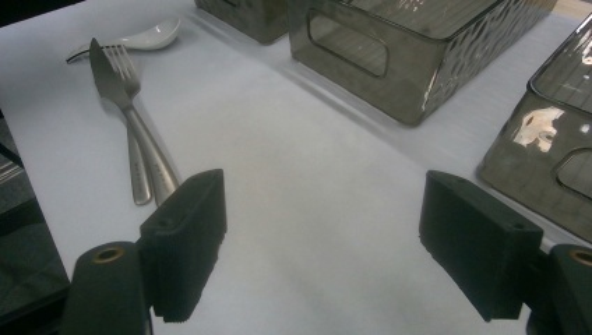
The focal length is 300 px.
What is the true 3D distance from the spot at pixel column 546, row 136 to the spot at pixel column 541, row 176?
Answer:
28 millimetres.
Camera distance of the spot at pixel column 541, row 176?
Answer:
173 millimetres.
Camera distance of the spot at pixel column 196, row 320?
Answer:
168 millimetres.
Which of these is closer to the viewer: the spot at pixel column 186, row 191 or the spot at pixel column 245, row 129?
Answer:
The spot at pixel column 186, row 191.
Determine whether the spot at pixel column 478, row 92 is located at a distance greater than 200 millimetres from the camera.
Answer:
Yes.
